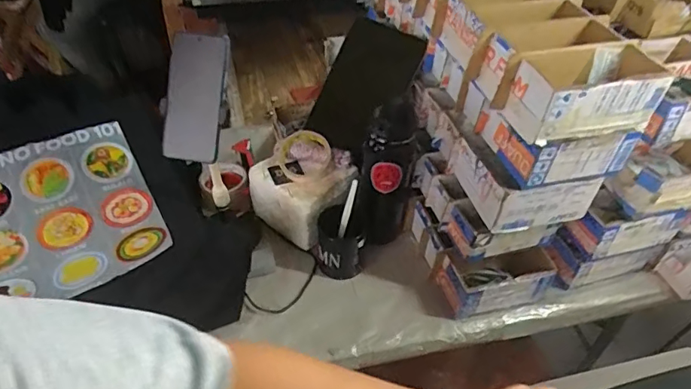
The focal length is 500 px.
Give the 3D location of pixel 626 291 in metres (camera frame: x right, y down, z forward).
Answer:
(0.472, 0.162, 0.840)

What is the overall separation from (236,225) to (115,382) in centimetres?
52.7

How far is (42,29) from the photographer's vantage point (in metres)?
2.33

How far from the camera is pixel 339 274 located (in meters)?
0.83

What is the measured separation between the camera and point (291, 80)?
142.4cm

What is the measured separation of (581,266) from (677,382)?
0.24 meters

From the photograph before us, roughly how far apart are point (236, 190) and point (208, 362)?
620 millimetres

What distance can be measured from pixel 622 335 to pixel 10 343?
1.13m

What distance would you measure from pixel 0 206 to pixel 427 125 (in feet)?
2.37

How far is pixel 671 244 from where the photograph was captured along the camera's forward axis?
823 millimetres

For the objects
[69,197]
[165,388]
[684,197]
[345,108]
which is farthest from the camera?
[345,108]

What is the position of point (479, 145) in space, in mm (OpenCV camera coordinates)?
(211, -77, 792)

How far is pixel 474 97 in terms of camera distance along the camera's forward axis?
0.74m

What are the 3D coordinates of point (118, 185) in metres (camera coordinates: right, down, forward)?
(-0.402, -0.017, 0.886)

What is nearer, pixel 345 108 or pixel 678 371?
pixel 678 371

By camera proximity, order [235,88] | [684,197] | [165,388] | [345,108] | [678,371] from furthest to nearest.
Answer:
[235,88] > [345,108] > [684,197] > [678,371] > [165,388]

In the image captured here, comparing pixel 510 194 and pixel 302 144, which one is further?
pixel 302 144

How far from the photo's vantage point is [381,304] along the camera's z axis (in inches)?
31.38

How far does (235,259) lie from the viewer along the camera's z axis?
2.546 feet

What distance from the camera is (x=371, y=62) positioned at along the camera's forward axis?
0.96m

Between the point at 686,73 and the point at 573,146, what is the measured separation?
0.33 m

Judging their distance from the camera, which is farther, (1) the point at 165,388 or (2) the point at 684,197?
(2) the point at 684,197

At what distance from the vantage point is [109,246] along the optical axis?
792 mm
